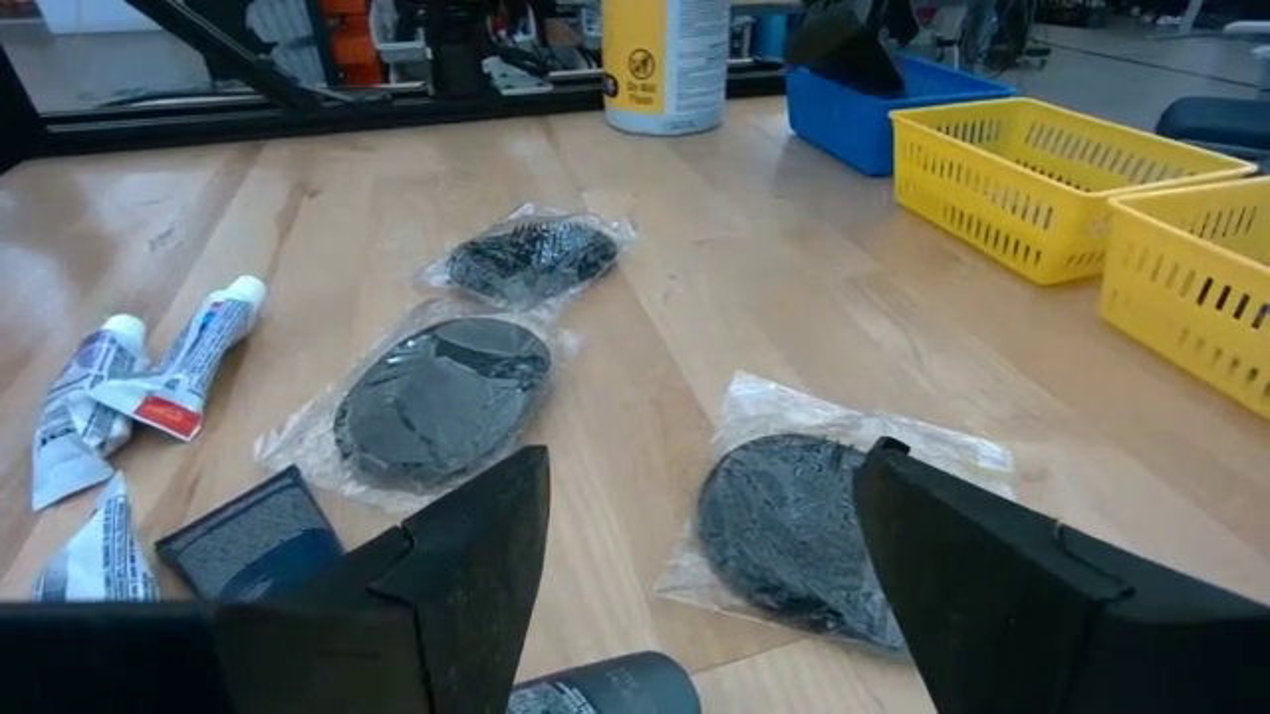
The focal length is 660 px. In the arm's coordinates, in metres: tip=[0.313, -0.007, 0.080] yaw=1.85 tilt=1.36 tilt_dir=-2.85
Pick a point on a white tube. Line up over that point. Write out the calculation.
White tube: pixel (86, 429)
Where the gripper would land: below the picture
Offset right in the picture ≈ -0.212 m
Offset up in the picture ≈ 0.099 m
Picture right, in the arm's axes = (cos(yaw), sin(yaw)) = (cos(1.85), sin(1.85)) = (-0.276, 0.961)
Picture up, in the arm's axes = (-sin(yaw), cos(yaw)) = (-0.961, -0.276)
Move = offset right × picture right + offset up × picture up = -0.212 × (-0.276, 0.961) + 0.099 × (-0.961, -0.276) = (-0.037, -0.231) m
Goal = tip + move = (0.313, -0.007) + (-0.037, -0.231) = (0.276, -0.238) m
Distance to move = √((-0.037)² + (-0.231)²) = 0.234 m
Lined up before the move (within 0.02 m)? 0.234 ≥ 0.02, so no
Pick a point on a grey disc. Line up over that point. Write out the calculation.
Grey disc: pixel (439, 405)
Where the gripper would land: below the picture
Offset right in the picture ≈ -0.091 m
Offset up in the picture ≈ 0.122 m
Picture right, in the arm's axes = (cos(yaw), sin(yaw)) = (cos(1.85), sin(1.85)) = (-0.276, 0.961)
Picture up, in the arm's axes = (-sin(yaw), cos(yaw)) = (-0.961, -0.276)
Move = offset right × picture right + offset up × picture up = -0.091 × (-0.276, 0.961) + 0.122 × (-0.961, -0.276) = (-0.092, -0.121) m
Goal = tip + move = (0.313, -0.007) + (-0.092, -0.121) = (0.221, -0.128) m
Distance to move = √((-0.092)² + (-0.121)²) = 0.152 m
Lined up before the move (within 0.02 m)? 0.152 ≥ 0.02, so no
